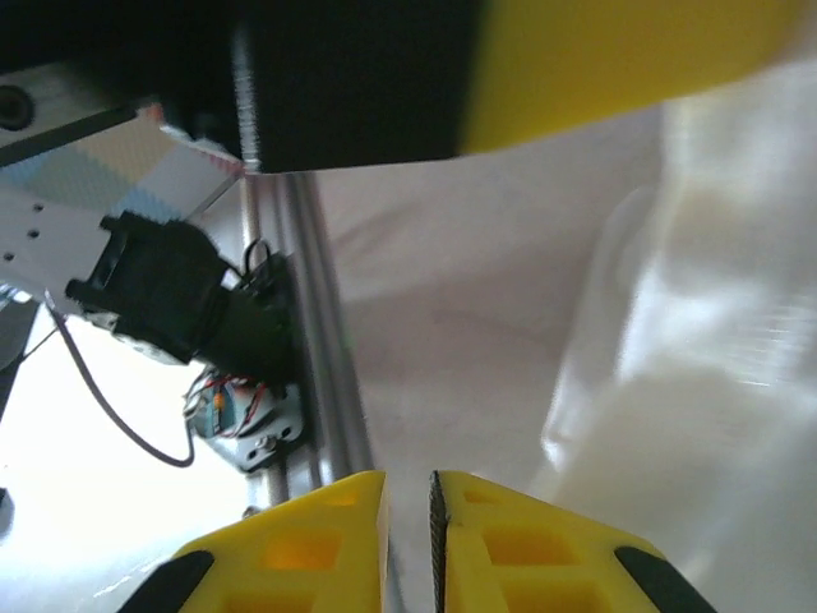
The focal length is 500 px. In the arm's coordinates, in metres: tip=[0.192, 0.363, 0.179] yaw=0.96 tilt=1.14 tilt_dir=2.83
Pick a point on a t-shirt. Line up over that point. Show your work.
T-shirt: pixel (689, 332)
Going straight down, the gripper lands at: (622, 575)
Gap right in the picture: about 0.055 m
Gap up in the picture: about 0.097 m
Picture right, in the arm's axes = (cos(yaw), sin(yaw)) = (cos(0.96), sin(0.96)) = (0.574, 0.819)
Picture up, in the arm's axes = (-sin(yaw), cos(yaw)) = (-0.819, 0.574)
Move = gap right * picture right + gap up * picture up = 0.055 * (0.574, 0.819) + 0.097 * (-0.819, 0.574) = (-0.048, 0.101) m
New position = tip + move = (0.192, 0.363) + (-0.048, 0.101) = (0.144, 0.464) m
Distance to move = sqrt((-0.048)^2 + 0.101^2) = 0.112 m
Already lined up (within 0.02 m)? 0.112 >= 0.02, so no
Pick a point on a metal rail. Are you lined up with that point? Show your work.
Metal rail: pixel (335, 385)
Going straight down, the gripper lands at: (622, 575)
Gap right in the picture: about -0.169 m
Gap up in the picture: about 0.132 m
Picture right, in the arm's axes = (cos(yaw), sin(yaw)) = (cos(0.96), sin(0.96)) = (0.574, 0.819)
Picture up, in the arm's axes = (-sin(yaw), cos(yaw)) = (-0.819, 0.574)
Move = gap right * picture right + gap up * picture up = -0.169 * (0.574, 0.819) + 0.132 * (-0.819, 0.574) = (-0.205, -0.063) m
New position = tip + move = (0.192, 0.363) + (-0.205, -0.063) = (-0.013, 0.300) m
Distance to move = sqrt((-0.205)^2 + (-0.063)^2) = 0.214 m
Lined up (within 0.02 m)? 0.214 >= 0.02, so no
